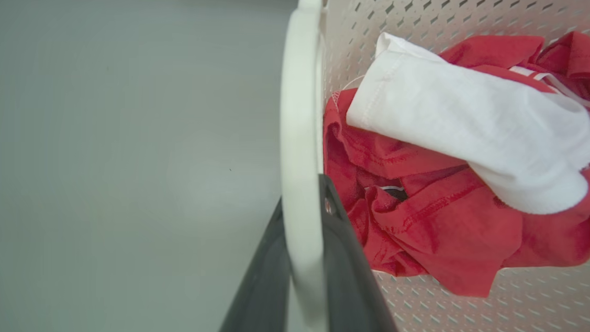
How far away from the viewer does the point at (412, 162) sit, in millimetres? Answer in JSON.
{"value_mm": 162}

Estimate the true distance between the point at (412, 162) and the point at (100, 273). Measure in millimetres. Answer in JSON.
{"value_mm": 299}

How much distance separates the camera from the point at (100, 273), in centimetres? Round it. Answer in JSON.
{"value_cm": 25}

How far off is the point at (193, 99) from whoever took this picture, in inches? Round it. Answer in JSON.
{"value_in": 10}

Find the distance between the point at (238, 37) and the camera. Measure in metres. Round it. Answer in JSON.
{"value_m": 0.26}

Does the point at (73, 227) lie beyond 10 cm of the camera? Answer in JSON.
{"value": true}

